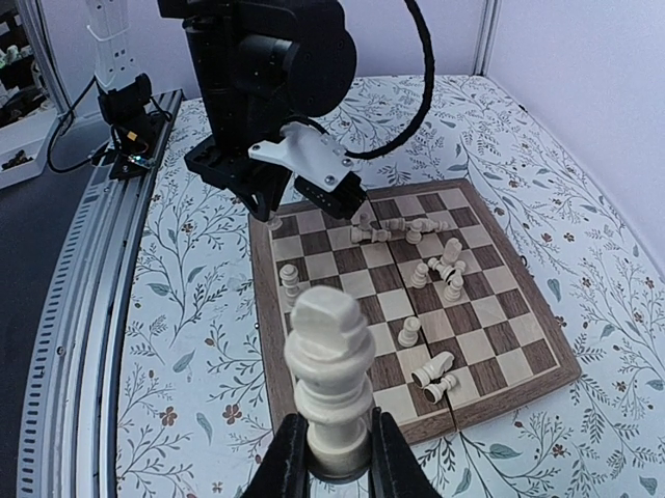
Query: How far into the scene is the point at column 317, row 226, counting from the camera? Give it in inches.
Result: 15.3 in
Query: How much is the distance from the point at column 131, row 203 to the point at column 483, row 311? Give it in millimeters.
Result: 482 mm
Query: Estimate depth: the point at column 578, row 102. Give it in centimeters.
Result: 50.1 cm
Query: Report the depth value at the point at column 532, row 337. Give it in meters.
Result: 0.296 m
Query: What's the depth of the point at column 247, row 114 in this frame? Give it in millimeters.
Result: 240 mm
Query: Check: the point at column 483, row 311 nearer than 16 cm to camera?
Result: no
